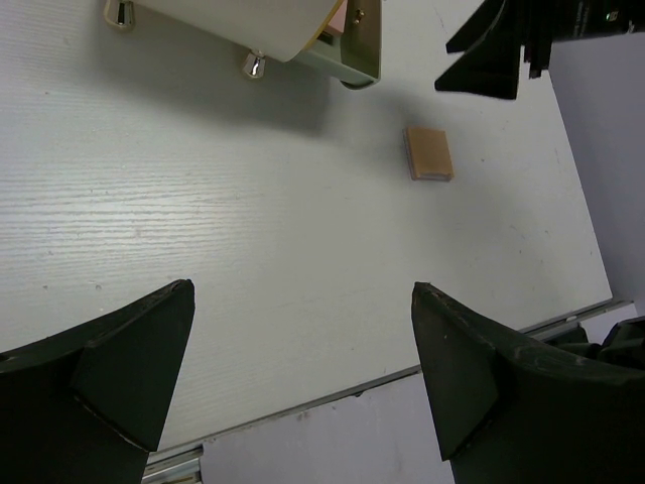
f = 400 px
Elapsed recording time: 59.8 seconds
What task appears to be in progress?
The robot appears to be handling small blocks around an open drawer.
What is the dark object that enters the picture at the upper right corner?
It is a black robotic gripper.
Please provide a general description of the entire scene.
The photo looks down on a pale tabletop from a camera mounted near a gripper, whose dark jaws appear at the lower left and lower right. A small tan square block rests on the table, and a light-coloured cabinet with short metallic feet and an open grey-green drawer stands at the top. Another dark gripper extends into view from the upper right.
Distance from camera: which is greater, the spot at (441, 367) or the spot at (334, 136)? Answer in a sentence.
Comparing the spot at (334, 136) and the spot at (441, 367), the more distant object is the spot at (334, 136).
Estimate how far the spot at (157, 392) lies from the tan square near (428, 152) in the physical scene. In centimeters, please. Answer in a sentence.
The segment joining the tan square near (428, 152) and the spot at (157, 392) has a length of 46.5 cm.
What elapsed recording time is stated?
The stated elapsed recording time is 59.8 seconds.
